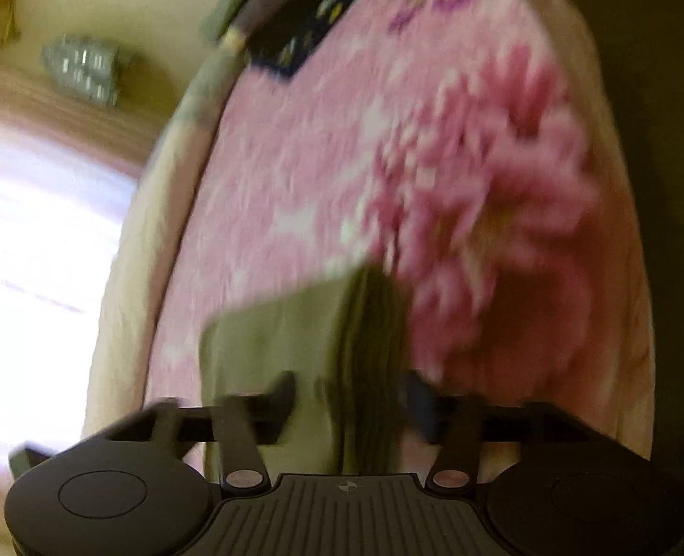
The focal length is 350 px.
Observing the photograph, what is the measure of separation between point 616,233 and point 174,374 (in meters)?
0.56

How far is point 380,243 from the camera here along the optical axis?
22.0 cm

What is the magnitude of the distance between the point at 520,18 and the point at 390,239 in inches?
7.60

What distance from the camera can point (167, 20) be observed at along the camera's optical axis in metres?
1.21

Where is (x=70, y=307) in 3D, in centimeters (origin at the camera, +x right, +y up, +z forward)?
(-138.0, -12.9, 137.5)

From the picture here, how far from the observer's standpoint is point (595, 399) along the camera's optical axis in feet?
0.33

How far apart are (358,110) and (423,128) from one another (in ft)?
0.32

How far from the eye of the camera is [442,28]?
0.24 meters

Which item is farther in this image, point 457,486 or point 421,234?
point 421,234

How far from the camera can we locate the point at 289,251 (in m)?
0.31

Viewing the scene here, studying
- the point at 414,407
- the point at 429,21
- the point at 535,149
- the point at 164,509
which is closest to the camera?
the point at 164,509

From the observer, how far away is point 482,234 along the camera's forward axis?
0.16 meters

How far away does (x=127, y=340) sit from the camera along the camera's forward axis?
583 millimetres

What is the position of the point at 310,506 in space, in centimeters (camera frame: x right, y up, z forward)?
(-0.6, -3.8, 4.9)

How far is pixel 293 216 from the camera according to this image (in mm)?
324

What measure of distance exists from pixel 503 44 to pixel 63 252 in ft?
6.14

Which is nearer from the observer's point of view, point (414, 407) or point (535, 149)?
point (414, 407)

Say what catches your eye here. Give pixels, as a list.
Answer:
- bright window (33, 249)
